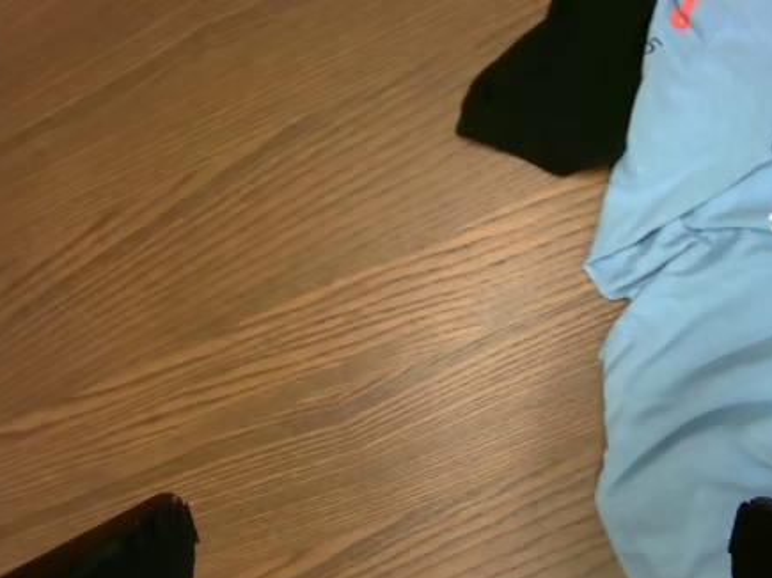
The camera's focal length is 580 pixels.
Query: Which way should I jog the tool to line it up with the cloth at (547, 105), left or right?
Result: right
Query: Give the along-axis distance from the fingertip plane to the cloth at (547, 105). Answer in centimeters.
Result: 31.4 cm
